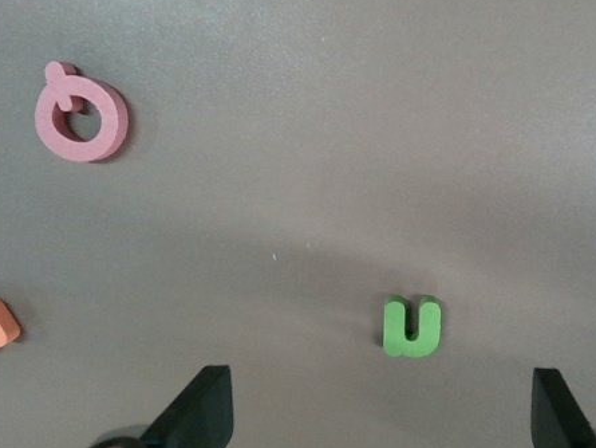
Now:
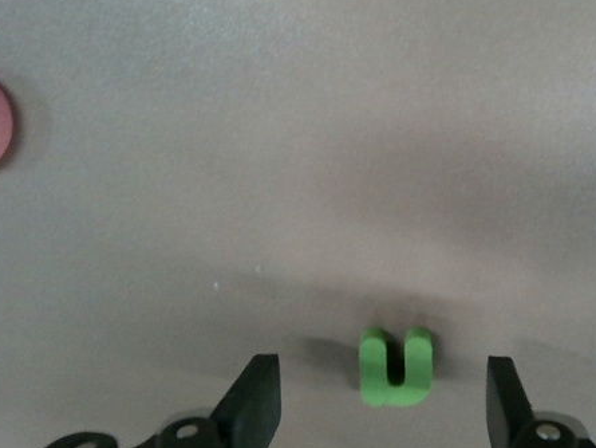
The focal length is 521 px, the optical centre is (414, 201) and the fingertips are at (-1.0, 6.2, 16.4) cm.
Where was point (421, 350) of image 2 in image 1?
[433, 312]
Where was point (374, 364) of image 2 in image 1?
[395, 322]
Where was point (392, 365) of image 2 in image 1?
[409, 322]
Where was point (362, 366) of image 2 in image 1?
[385, 324]
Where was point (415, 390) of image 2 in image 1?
[427, 344]
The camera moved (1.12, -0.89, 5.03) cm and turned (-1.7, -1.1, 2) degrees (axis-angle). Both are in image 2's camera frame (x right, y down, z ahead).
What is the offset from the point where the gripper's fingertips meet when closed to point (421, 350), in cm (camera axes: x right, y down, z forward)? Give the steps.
In image 1: (433, 312)
Lens distortion: small
With the camera's turn undone = (433, 312) rotated by (1.7, 1.1, -2) degrees = (446, 295)
Disparity in y = 295 - 350 = -55 px
Pixels from centre = 295 - 201 = 94 px
Depth = (focal length · move down - pixels from centre · move ahead) / disparity = (521 · (-0.89) - 94 · 5.03) / (-55) = (-463.69 - 472.82) / (-55) = -936.51 / (-55) = 17.0 cm
Right of the camera = (x - centre x) · depth / focal length = (421 - 414) · 17.0 / 521 = 0.2 cm
Down from the camera = (y - centre y) · depth / focal length = (350 - 201) · 17.0 / 521 = 4.9 cm
From the fingertips = (right, down, depth) - fingertips = (0.2, 4.9, 17.0) - (-1.0, 6.2, 16.4) = (1.2, -1.3, 0.6) cm
Between the fingers? maybe
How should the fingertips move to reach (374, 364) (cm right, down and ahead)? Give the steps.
In image 1: (395, 322)
Lens distortion: small
With the camera's turn undone = (395, 322) rotated by (1.7, 1.1, -2) degrees = (409, 306)
Disparity in y = 306 - 364 = -58 px
Pixels from centre = 306 - 201 = 105 px
Depth = (focal length · move down - pixels from centre · move ahead) / disparity = (521 · (-0.89) - 105 · 5.03) / (-58) = (-463.69 - 528.15) / (-58) = -991.84 / (-58) = 17.1 cm
Right of the camera = (x - centre x) · depth / focal length = (374 - 414) · 17.1 / 521 = -1.3 cm
Down from the camera = (y - centre y) · depth / focal length = (364 - 201) · 17.1 / 521 = 5.3 cm
From the fingertips = (right, down, depth) - fingertips = (-1.3, 5.3, 17.1) - (-1.0, 6.2, 16.4) = (-0.3, -0.9, 0.7) cm
Between the fingers? maybe
